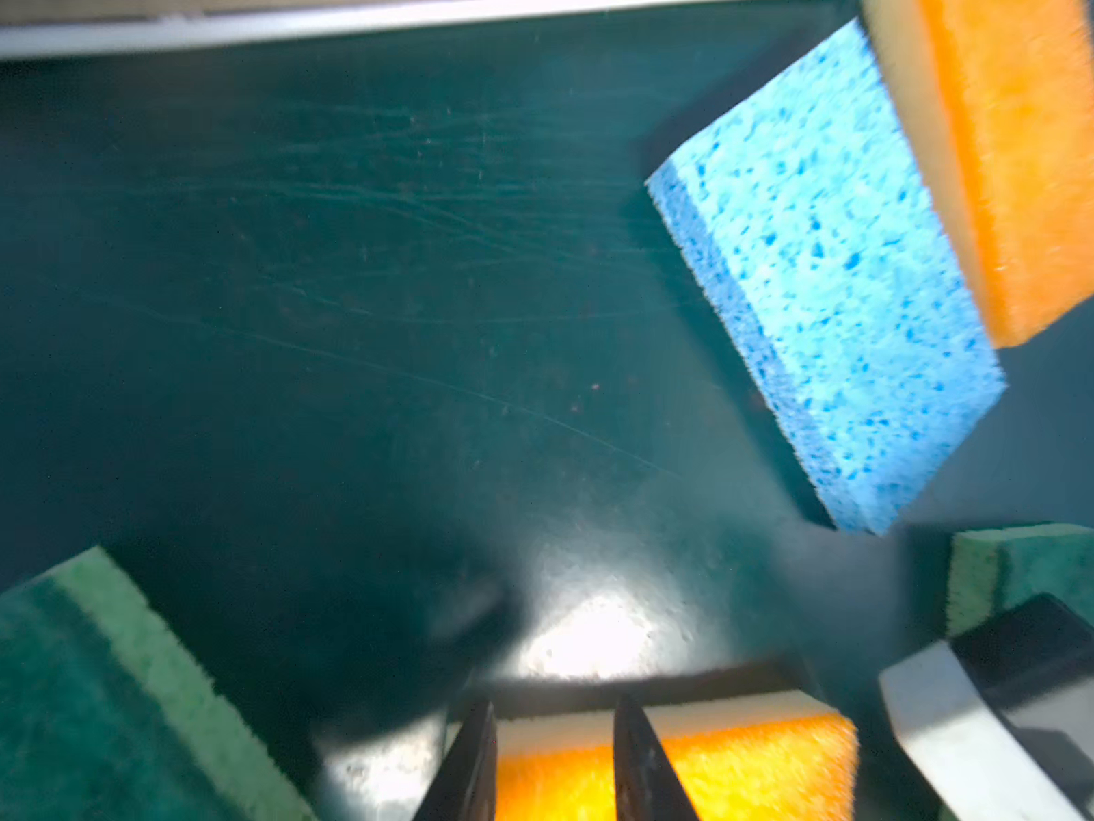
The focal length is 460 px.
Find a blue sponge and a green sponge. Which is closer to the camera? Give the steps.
Blue sponge: at (792, 200), depth ≈ 12.4 cm
Green sponge: at (67, 716), depth ≈ 7.2 cm
Depths: 7.2 < 12.4
Closer to the camera: green sponge
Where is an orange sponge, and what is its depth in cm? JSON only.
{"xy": [988, 70], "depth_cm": 13.8}
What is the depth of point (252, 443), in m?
0.10
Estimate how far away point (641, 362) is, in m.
0.12
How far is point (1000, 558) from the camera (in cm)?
15.9
